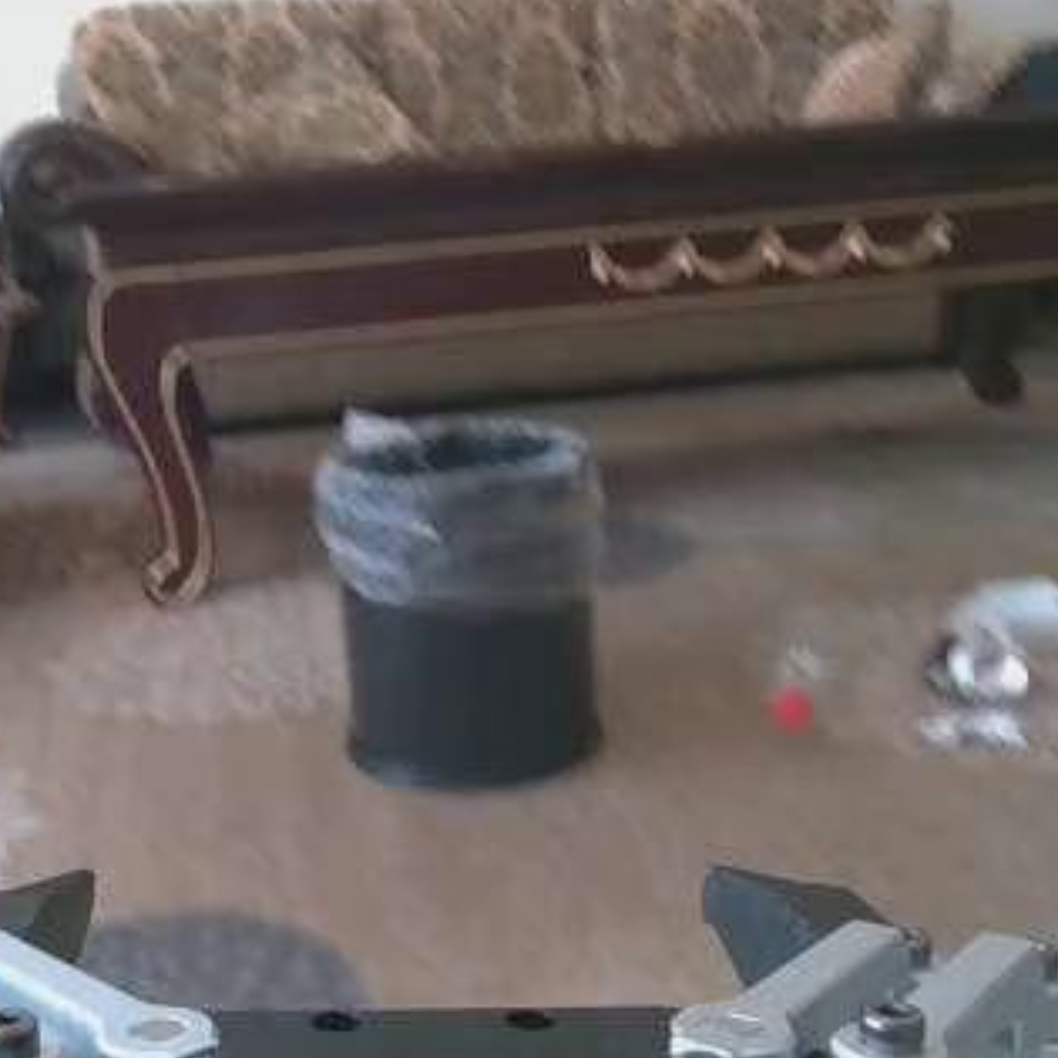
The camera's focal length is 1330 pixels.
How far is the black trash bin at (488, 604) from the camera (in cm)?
107.5
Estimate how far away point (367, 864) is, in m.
0.980
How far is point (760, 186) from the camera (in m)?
1.593
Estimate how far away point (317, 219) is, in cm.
154.9
